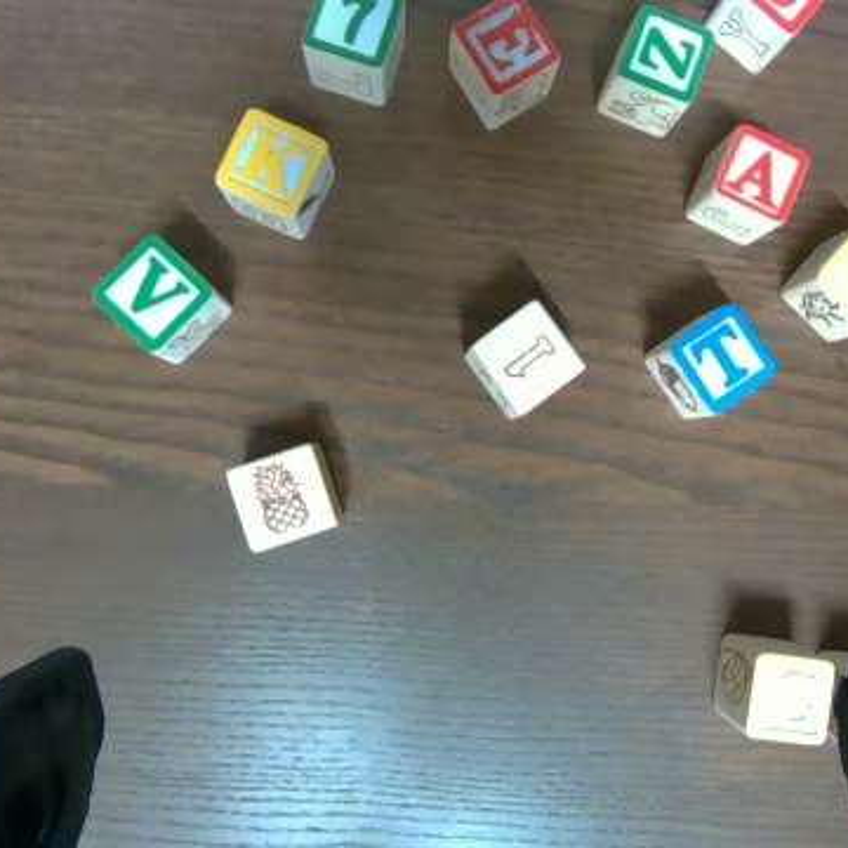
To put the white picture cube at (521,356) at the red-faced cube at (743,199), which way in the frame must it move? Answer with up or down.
up

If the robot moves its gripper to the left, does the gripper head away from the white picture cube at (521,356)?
Yes

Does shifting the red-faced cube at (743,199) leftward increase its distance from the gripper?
No

